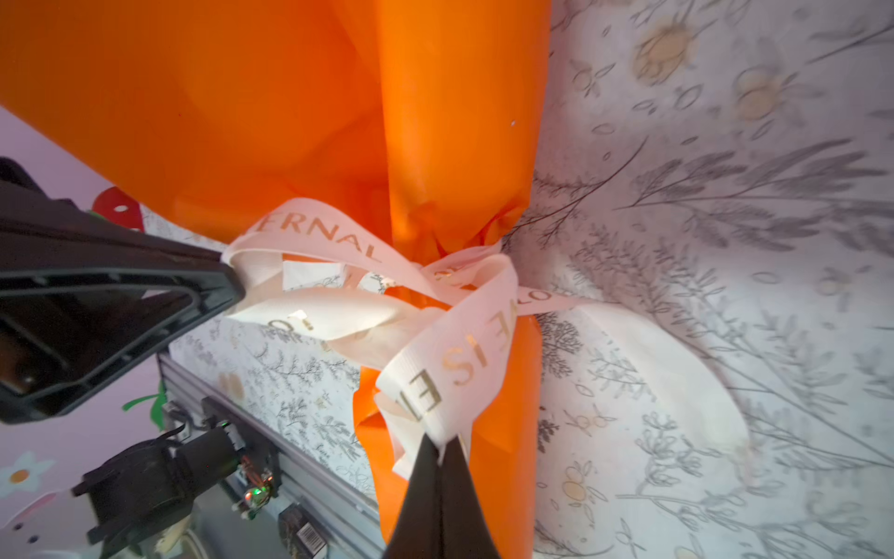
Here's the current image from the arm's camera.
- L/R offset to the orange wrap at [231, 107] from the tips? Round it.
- left 8 centimeters
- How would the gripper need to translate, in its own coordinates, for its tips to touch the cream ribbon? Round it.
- right 0 centimeters, up 3 centimeters and forward 1 centimeter
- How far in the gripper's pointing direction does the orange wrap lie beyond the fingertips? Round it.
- 8 centimeters
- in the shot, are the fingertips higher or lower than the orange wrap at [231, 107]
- lower
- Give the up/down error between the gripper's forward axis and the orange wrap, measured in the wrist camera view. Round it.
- up 9 centimeters
